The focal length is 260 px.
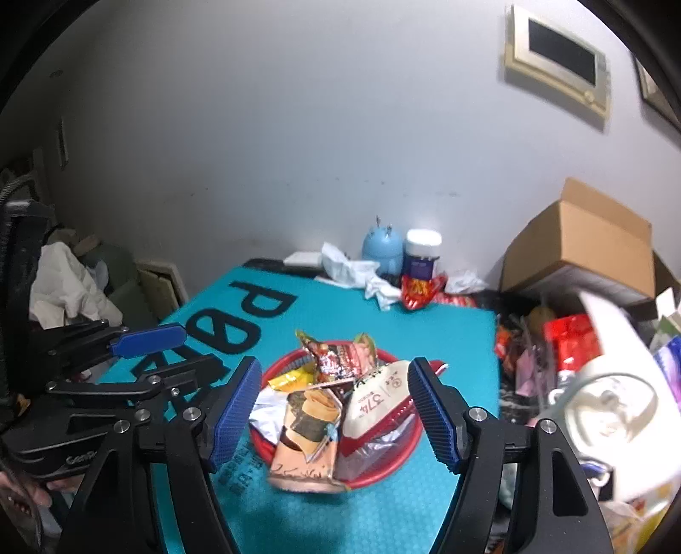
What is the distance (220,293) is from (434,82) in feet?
1.957

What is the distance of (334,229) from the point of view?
567 mm

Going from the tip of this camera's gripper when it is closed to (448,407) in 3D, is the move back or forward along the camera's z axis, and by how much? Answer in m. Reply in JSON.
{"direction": "back", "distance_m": 0.051}

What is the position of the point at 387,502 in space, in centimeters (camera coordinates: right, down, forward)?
(5.1, 20.9, 19.4)

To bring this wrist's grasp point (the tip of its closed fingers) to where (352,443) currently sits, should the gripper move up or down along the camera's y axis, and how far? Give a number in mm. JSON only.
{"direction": "down", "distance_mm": 75}

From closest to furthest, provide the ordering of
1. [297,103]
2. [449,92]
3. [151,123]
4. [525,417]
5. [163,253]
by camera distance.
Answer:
1. [525,417]
2. [449,92]
3. [297,103]
4. [151,123]
5. [163,253]

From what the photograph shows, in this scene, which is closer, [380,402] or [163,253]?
[380,402]

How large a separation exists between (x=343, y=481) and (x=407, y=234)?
42.8 centimetres

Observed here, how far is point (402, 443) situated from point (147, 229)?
3.649 ft

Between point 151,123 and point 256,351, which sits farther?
point 151,123

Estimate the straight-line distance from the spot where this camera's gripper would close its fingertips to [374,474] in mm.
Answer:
131

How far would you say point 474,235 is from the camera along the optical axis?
0.459 m

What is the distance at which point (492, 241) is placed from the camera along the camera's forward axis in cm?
44.7

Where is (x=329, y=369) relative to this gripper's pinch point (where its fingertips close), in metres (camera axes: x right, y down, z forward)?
(-0.007, 0.039, 0.114)

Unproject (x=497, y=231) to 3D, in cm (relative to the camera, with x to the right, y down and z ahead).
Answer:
(31.8, -11.6, 43.3)

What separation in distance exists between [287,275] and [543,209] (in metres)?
0.557

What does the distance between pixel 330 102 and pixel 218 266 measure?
591mm

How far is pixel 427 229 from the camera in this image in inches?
19.30

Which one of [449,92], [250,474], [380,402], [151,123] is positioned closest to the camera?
[380,402]

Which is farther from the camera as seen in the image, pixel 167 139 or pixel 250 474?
pixel 167 139

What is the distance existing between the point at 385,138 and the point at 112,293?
117.7 cm

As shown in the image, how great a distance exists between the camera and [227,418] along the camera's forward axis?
7.5 cm

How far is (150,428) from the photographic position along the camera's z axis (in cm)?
6.5

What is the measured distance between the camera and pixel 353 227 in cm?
54.7

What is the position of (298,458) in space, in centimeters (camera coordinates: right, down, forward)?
(-2.9, 13.0, 17.2)

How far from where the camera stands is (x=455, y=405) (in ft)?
0.263

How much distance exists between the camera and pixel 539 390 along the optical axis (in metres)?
0.228
